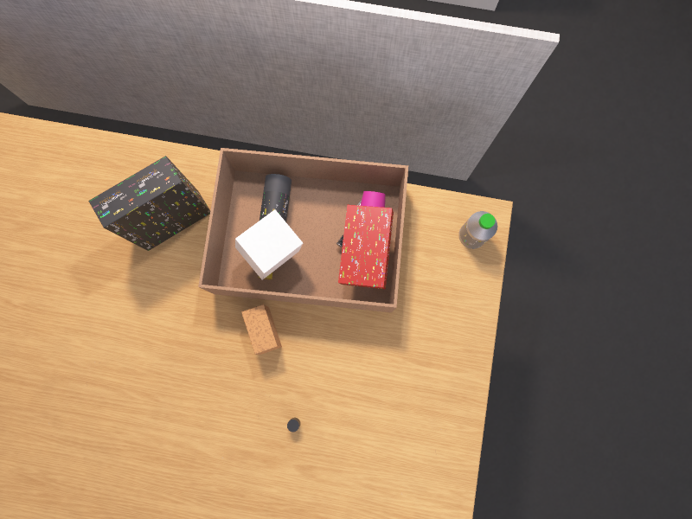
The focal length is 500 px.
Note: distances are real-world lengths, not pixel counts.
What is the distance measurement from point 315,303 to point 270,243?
0.171 metres

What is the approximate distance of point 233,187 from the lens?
1163mm

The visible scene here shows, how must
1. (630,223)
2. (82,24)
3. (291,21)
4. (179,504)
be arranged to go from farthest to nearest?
(630,223) → (82,24) → (291,21) → (179,504)

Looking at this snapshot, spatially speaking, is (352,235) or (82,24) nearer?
(352,235)

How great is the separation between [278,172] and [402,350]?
0.493 metres

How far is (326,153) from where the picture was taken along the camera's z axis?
1895mm

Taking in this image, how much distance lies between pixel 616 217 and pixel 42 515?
1.971m

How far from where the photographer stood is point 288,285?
44.05 inches

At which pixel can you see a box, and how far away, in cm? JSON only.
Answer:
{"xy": [366, 246], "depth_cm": 100.0}

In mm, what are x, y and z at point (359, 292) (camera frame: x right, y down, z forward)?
(30, 75, 1114)

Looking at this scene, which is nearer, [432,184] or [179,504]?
[179,504]

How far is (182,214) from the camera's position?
107.4cm

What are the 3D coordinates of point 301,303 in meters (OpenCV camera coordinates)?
(-0.099, 0.097, 1.109)

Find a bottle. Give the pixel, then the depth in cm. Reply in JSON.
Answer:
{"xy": [477, 229], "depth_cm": 103.4}

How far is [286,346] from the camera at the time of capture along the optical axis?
109.6 centimetres

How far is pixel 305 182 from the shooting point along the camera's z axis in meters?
1.164

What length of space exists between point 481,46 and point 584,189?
1.001 meters

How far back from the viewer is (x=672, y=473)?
5.570 feet

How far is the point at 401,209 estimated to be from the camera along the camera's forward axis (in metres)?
1.032
